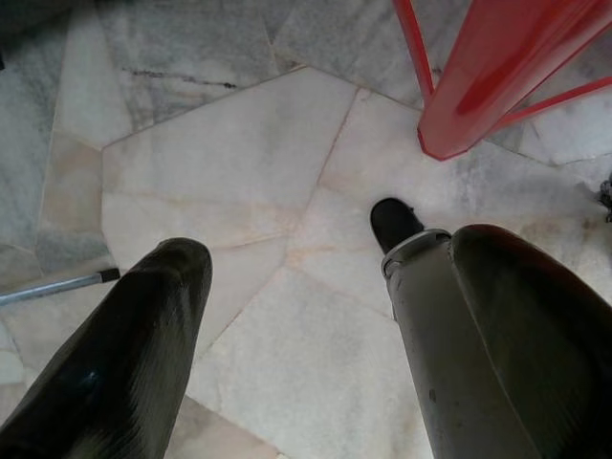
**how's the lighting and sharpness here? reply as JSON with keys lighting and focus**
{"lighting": "dim and somewhat uneven", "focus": "slightly soft"}

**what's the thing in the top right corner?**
It's a glossy red post with thin red bars beside it, likely part of a frame or furniture leg.

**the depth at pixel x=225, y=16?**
63.8 centimeters

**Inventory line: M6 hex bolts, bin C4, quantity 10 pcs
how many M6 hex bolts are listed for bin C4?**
The entry lists 10 pcs of M6 hex bolts in bin C4.

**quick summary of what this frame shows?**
A view down onto a pale, irregularly patterned stone floor, with dark gripper fingers at the bottom, a red painted post at the upper right and a thin rod at the left edge.

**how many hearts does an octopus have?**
Three hearts

